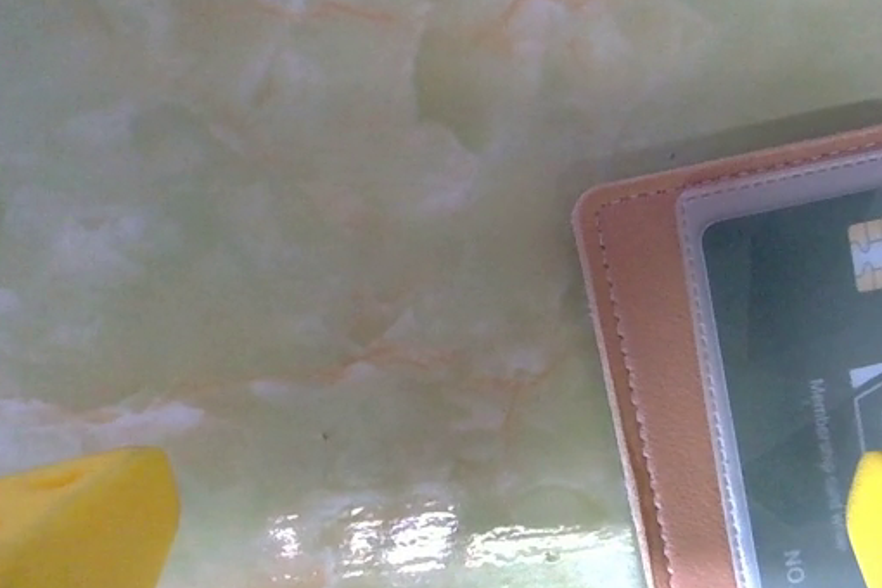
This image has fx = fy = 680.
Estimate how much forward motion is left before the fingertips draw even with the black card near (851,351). Around 0.7 inches
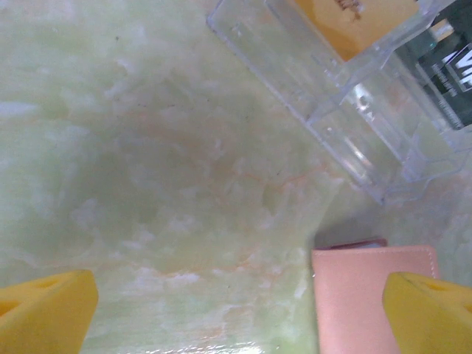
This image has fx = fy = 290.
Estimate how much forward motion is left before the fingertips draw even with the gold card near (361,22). Around 5.9 inches
